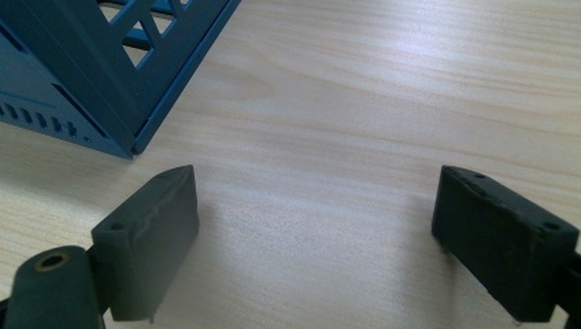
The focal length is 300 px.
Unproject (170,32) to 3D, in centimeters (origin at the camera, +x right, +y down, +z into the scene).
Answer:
(-4.7, -5.2, 11.7)

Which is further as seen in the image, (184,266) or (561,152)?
(561,152)

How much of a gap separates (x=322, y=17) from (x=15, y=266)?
16.4cm

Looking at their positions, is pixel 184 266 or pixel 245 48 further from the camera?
pixel 245 48

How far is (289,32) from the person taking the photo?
15.0 centimetres

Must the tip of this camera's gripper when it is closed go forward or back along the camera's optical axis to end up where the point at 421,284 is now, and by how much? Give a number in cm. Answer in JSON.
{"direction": "back", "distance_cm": 1.9}

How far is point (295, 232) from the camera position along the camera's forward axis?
10.1 cm

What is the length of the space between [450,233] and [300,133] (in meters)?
0.064

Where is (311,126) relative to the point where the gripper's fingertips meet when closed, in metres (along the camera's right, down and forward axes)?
(0.000, -0.022, 0.010)

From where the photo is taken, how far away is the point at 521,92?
5.23 inches

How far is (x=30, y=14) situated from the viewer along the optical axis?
68 millimetres

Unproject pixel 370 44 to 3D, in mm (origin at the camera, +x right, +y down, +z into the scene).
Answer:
(40, -59, 147)

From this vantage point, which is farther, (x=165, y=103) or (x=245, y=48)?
(x=245, y=48)

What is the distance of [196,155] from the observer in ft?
0.379

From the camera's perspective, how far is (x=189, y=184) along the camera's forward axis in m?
0.084

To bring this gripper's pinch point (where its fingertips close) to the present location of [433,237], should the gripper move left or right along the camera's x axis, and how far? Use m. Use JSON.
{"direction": "right", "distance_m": 0.040}

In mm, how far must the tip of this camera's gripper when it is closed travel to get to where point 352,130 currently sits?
28

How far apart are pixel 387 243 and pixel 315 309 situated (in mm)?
32

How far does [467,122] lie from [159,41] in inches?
5.04

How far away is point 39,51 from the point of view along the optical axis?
72 mm

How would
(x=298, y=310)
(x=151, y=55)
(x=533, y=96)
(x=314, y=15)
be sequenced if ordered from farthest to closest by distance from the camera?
1. (x=314, y=15)
2. (x=533, y=96)
3. (x=151, y=55)
4. (x=298, y=310)

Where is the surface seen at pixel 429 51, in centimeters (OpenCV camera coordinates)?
(6.8, -5.5, 14.5)

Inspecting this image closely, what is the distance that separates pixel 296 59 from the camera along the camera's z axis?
0.142 metres

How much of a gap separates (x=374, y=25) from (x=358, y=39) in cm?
1.5

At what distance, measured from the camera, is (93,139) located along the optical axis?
0.106 meters

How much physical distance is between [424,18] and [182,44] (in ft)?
0.407

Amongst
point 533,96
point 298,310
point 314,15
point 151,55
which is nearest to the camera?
point 298,310
